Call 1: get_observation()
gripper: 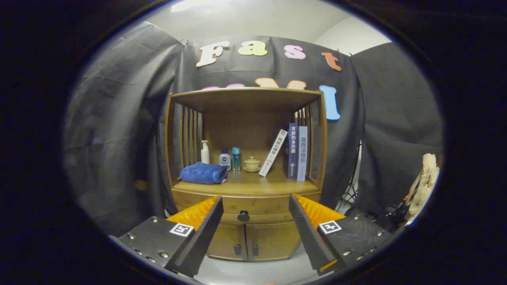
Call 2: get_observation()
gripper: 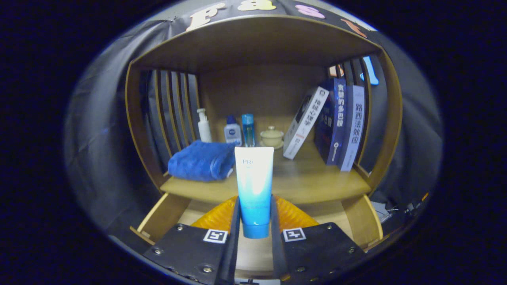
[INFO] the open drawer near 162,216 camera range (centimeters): 21.8
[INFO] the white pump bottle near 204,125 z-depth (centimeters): 43.6
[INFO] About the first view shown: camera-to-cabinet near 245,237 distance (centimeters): 39.9
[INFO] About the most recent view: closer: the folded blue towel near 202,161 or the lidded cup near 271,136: folded blue towel
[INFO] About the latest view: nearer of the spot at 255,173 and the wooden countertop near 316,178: spot at 255,173
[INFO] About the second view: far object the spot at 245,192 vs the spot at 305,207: spot at 305,207
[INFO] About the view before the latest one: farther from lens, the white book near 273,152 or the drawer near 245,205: white book
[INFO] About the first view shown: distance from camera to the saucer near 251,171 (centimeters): 63.7
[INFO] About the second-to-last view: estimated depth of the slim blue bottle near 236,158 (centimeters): 65.6
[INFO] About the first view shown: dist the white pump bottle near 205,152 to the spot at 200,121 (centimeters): 22.5
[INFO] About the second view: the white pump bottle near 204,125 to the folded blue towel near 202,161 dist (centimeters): 20.6
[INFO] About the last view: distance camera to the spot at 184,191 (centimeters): 26.4
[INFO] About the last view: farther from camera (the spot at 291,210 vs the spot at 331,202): spot at 331,202
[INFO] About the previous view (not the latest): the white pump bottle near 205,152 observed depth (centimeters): 63.5
